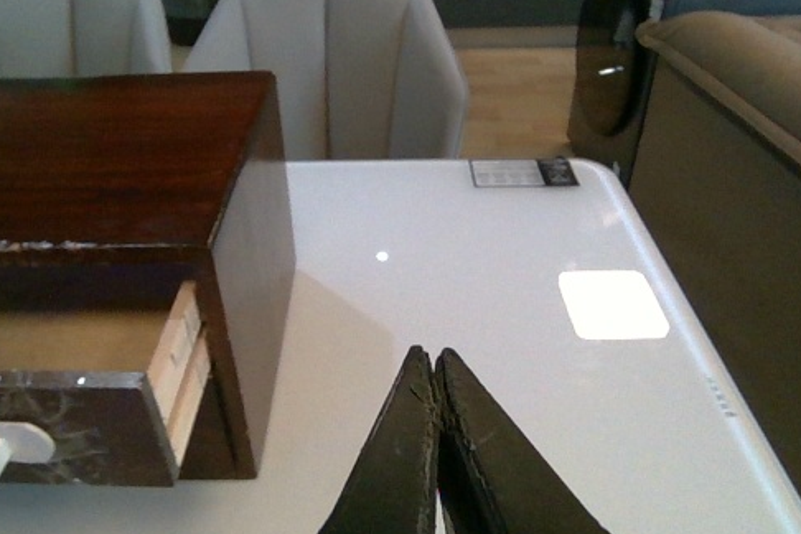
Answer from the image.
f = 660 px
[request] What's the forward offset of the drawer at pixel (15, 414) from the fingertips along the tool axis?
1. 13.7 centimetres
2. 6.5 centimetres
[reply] 1. 13.7 centimetres
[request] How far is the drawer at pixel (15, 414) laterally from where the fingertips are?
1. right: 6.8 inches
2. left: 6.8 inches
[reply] 2. left: 6.8 inches
